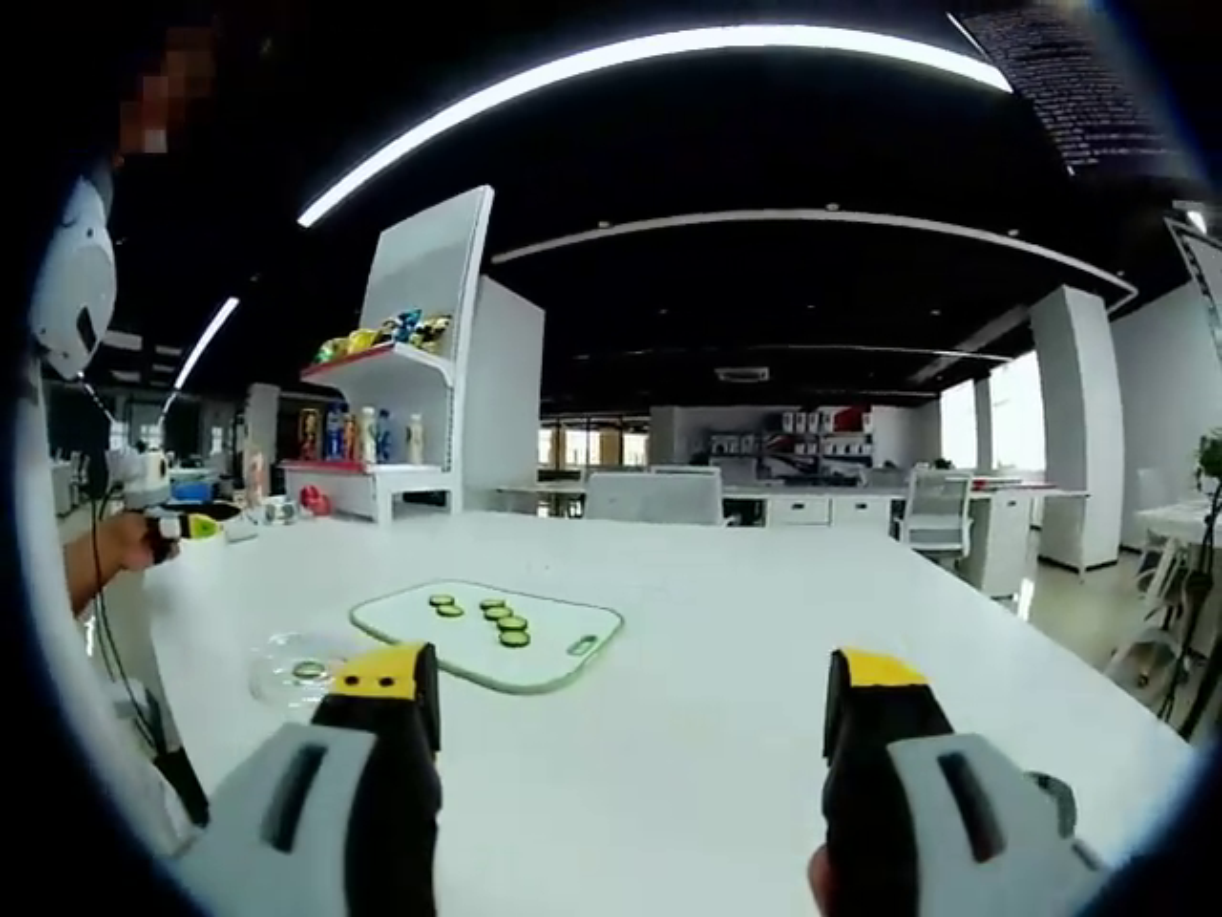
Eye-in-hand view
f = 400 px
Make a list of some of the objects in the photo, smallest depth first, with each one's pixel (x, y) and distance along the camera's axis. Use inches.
1. white cutting board: [568, 637]; 14.7 in
2. white display shelf: [371, 491]; 38.3 in
3. white display shelf: [390, 365]; 44.8 in
4. white office chair: [650, 497]; 50.1 in
5. white office chair: [934, 522]; 78.2 in
6. white drawer cabinet: [846, 511]; 86.6 in
7. white drawer cabinet: [779, 511]; 91.8 in

